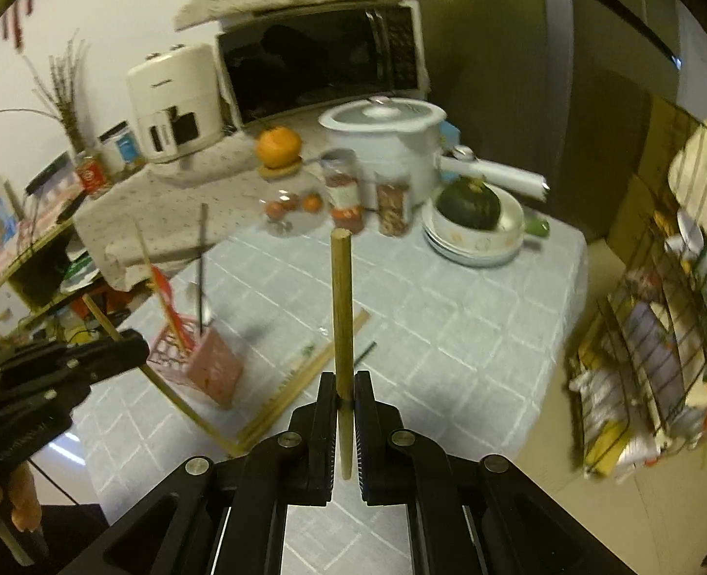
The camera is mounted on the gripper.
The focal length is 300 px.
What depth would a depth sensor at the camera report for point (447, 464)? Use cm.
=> 6.6 cm
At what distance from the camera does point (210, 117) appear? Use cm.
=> 60.0 cm
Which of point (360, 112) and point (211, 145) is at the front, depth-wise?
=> Point (360, 112)
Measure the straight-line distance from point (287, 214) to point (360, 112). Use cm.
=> 24.7 cm
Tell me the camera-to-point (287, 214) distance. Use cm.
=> 53.1 cm
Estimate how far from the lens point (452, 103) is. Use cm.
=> 77.4 cm
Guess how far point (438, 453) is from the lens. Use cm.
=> 7.1 cm
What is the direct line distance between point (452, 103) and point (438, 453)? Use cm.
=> 98.2 cm
